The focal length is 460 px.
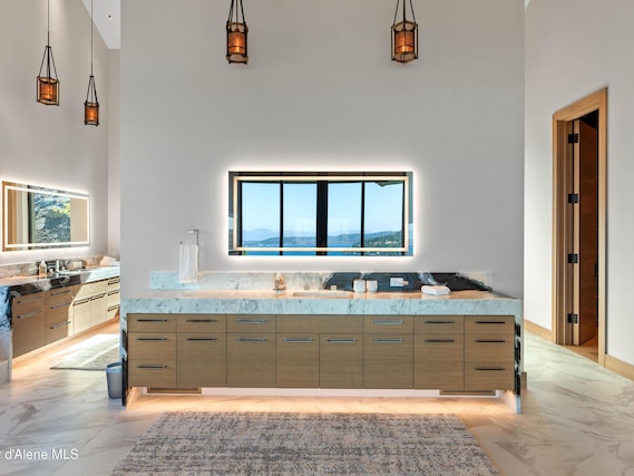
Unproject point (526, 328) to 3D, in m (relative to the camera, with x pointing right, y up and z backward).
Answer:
(2.99, -1.29, -6.50)

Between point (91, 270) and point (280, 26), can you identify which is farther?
point (91, 270)

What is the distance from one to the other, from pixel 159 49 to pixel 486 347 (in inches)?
150

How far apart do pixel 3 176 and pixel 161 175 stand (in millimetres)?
2388

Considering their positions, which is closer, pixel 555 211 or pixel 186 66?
pixel 186 66

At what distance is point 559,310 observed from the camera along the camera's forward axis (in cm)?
563

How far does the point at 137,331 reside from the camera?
3.64m

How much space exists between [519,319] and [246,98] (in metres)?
2.99

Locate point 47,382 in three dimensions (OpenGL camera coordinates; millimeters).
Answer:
(-2488, -1336, -4230)

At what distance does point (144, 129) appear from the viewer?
4.17 meters

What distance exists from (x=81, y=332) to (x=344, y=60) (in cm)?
481

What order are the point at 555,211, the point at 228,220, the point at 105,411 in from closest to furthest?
the point at 105,411
the point at 228,220
the point at 555,211

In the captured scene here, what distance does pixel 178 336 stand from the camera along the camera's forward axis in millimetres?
3630

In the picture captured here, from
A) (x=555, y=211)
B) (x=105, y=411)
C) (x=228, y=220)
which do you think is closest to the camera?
(x=105, y=411)

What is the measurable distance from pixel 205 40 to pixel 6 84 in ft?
9.09

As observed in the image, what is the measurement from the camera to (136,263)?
4170mm

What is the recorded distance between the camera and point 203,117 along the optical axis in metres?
4.17

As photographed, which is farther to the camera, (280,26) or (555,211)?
(555,211)

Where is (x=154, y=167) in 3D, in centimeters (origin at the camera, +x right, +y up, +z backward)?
(-148, 64, -417)

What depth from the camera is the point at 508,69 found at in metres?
4.06

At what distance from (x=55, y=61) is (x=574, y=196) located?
702 centimetres

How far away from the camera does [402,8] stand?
13.4ft

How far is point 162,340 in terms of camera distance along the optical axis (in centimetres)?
363
